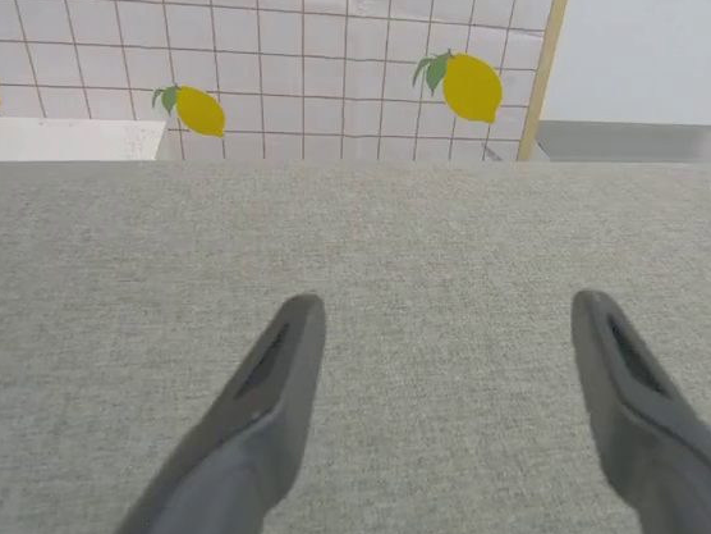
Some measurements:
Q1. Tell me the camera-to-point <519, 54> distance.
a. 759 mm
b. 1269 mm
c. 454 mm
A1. a. 759 mm

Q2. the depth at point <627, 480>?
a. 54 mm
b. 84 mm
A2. b. 84 mm

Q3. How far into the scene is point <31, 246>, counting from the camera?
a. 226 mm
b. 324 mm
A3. a. 226 mm

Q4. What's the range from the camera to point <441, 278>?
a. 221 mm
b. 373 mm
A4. a. 221 mm

